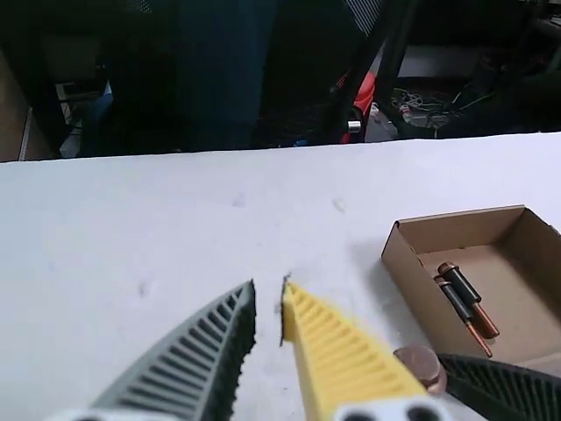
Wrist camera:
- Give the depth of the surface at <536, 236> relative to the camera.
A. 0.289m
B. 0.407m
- B
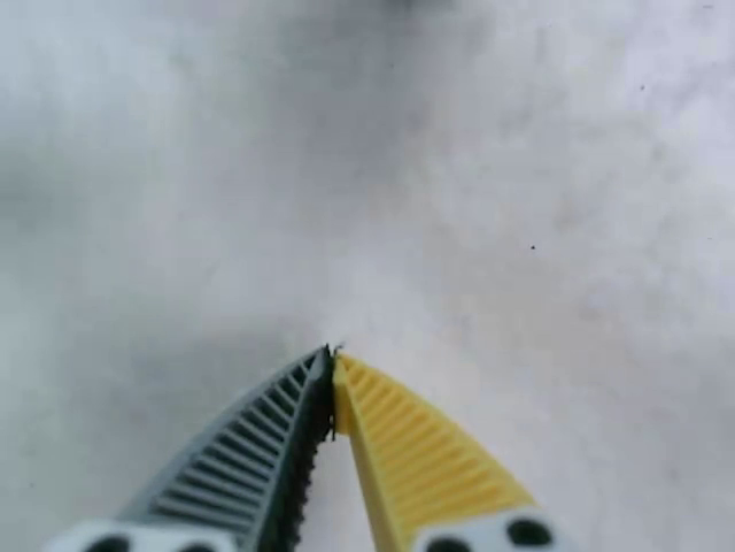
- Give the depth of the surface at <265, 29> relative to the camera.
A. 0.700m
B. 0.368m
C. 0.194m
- C
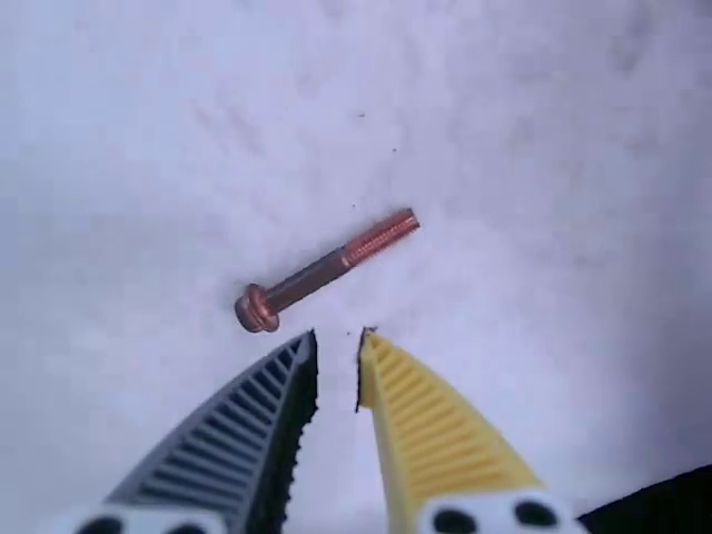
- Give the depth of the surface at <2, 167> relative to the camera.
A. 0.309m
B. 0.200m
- B
